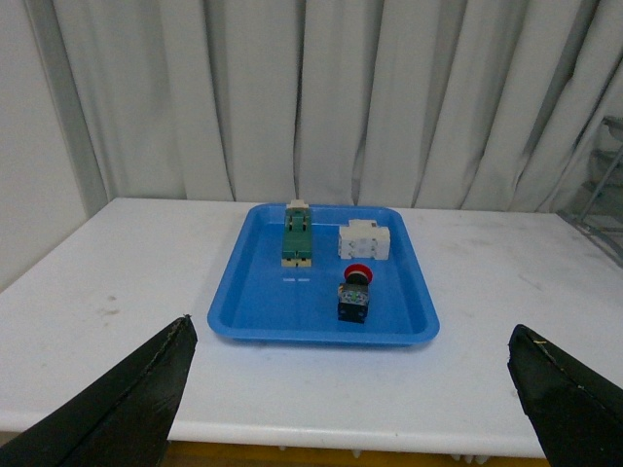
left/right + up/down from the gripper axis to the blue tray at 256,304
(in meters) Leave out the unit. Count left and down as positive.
0.079, 0.254
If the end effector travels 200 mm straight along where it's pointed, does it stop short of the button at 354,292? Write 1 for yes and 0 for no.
1
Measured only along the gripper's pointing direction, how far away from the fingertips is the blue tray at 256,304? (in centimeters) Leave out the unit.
31.6
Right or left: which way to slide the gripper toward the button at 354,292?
right
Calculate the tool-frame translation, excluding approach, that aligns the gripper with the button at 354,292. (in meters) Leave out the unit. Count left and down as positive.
-0.045, 0.224
